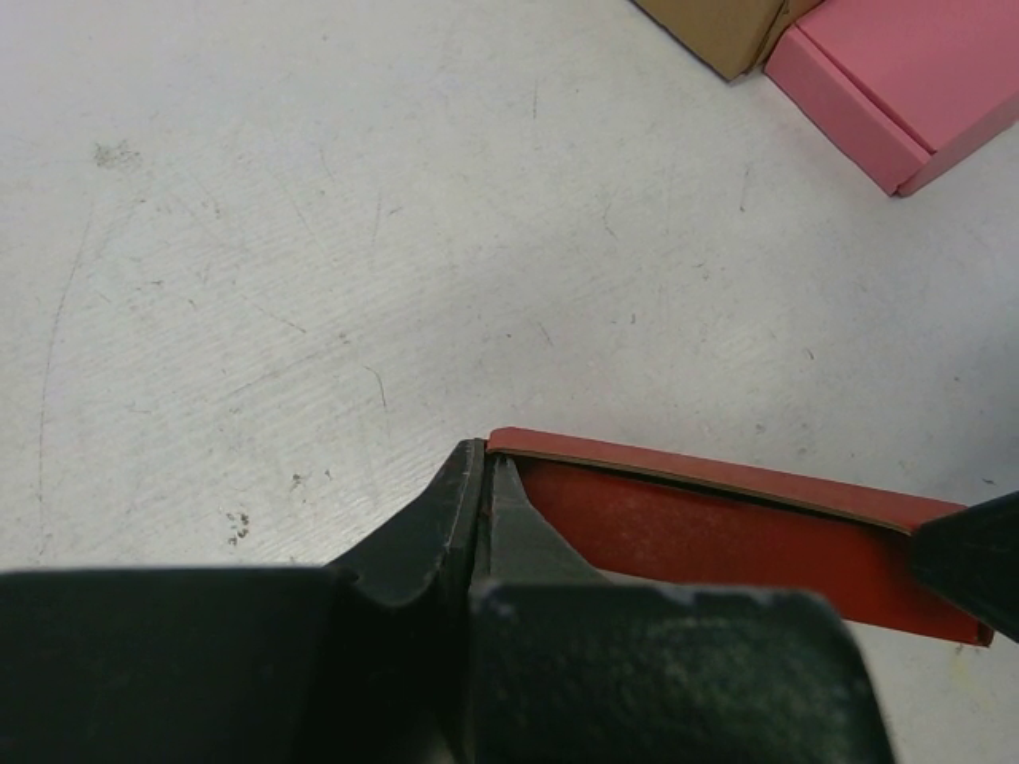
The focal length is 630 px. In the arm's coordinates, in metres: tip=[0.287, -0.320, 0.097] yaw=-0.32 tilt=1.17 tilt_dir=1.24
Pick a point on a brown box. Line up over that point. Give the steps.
Brown box: at (734, 35)
Spot straight below the gripper: (487, 501)
Error right in the picture ≈ 0.101 m
Error up in the picture ≈ 0.194 m
Picture right, in the arm's axes = (cos(yaw), sin(yaw)) = (cos(-0.32), sin(-0.32)) = (0.949, -0.315)
Picture up, in the arm's axes = (-sin(yaw), cos(yaw)) = (0.315, 0.949)
Move = error right × picture right + error up × picture up = 0.101 × (0.949, -0.315) + 0.194 × (0.315, 0.949) = (0.157, 0.152) m
Target = tip + move = (0.287, -0.320) + (0.157, 0.152) = (0.444, -0.168) m
Distance to move = √(0.157² + 0.152²) = 0.219 m
Already lined up (within 0.02 m)? 0.219 ≥ 0.02, so no
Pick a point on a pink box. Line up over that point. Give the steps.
Pink box: at (908, 83)
Spot straight below the gripper: (487, 501)
Error right in the picture ≈ 0.168 m
Error up in the picture ≈ 0.166 m
Picture right, in the arm's axes = (cos(yaw), sin(yaw)) = (cos(-0.32), sin(-0.32)) = (0.949, -0.315)
Picture up, in the arm's axes = (-sin(yaw), cos(yaw)) = (0.315, 0.949)
Move = error right × picture right + error up × picture up = 0.168 × (0.949, -0.315) + 0.166 × (0.315, 0.949) = (0.212, 0.105) m
Target = tip + move = (0.287, -0.320) + (0.212, 0.105) = (0.499, -0.215) m
Distance to move = √(0.212² + 0.105²) = 0.237 m
Already lined up (within 0.02 m)? 0.237 ≥ 0.02, so no
